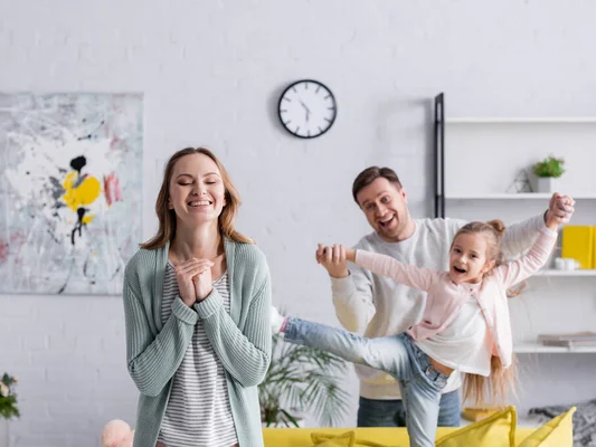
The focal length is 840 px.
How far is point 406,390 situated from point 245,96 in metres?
2.15

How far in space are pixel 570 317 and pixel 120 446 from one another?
91.5 inches

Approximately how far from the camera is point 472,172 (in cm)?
400

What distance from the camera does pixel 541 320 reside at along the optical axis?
13.2ft

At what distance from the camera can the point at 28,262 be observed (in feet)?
13.4

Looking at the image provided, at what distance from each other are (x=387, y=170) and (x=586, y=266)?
1.83m

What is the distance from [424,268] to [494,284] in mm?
196

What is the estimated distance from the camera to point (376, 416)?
106 inches

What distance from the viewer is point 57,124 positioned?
4.05m

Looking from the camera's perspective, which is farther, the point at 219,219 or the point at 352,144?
the point at 352,144

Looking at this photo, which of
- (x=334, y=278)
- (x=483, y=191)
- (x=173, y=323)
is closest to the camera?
(x=173, y=323)

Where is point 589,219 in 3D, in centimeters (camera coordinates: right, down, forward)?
(141, -2, 402)

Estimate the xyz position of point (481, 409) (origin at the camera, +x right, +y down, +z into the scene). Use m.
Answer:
(0.81, 0.82, 3.68)

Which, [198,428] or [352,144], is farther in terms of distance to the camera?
[352,144]

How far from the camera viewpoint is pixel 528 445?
2.20m

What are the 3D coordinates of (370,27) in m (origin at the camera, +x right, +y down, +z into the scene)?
(0.35, -0.94, 4.01)

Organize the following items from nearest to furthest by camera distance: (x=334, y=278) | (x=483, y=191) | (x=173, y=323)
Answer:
(x=173, y=323) → (x=334, y=278) → (x=483, y=191)

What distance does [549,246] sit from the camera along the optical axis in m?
2.29

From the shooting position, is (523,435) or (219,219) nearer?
(219,219)

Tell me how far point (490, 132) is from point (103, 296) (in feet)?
6.68

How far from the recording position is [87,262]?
13.4 feet

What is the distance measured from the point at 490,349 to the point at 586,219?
2001mm

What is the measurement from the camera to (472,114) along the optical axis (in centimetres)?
399
